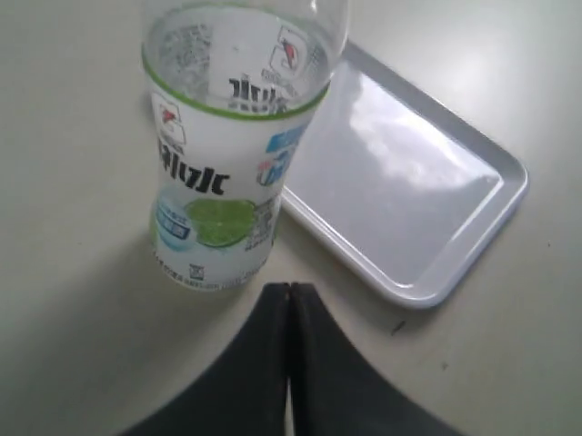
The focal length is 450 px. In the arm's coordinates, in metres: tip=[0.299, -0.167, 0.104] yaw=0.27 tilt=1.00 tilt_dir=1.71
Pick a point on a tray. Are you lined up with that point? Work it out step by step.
Tray: at (401, 188)
Where the gripper would land, going straight down: (238, 411)
Offset right in the picture: about 0.109 m
Offset up in the picture: about 0.154 m
Picture right, in the arm's axes = (cos(yaw), sin(yaw)) = (cos(0.27), sin(0.27)) = (0.964, 0.267)
Picture up, in the arm's axes = (-sin(yaw), cos(yaw)) = (-0.267, 0.964)
Move = offset right * picture right + offset up * picture up = 0.109 * (0.964, 0.267) + 0.154 * (-0.267, 0.964) = (0.064, 0.178) m
New position = tip + move = (0.299, -0.167) + (0.064, 0.178) = (0.363, 0.011) m
Length of the move = sqrt(0.064^2 + 0.178^2) = 0.189 m
Lined up (within 0.02 m)? 0.189 >= 0.02, so no
